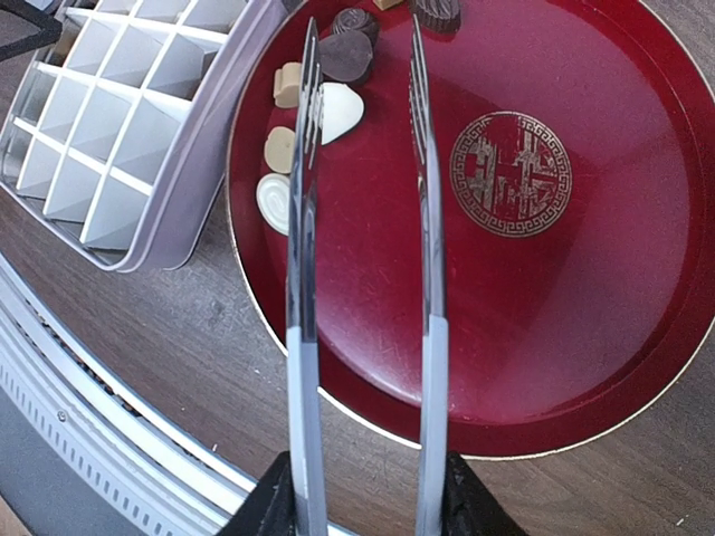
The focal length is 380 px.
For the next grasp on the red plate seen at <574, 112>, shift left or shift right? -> Right
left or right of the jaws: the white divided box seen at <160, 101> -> Left
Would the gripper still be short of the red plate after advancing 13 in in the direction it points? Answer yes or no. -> No
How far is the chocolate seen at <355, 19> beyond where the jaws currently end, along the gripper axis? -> 6.2 in
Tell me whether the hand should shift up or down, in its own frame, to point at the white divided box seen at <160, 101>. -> Up
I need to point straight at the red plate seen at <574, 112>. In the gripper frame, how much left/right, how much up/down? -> 4.7 in right, then 3.7 in up
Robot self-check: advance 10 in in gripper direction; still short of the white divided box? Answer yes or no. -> No
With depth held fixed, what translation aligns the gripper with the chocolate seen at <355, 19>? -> 0.2 in left, then 5.5 in up
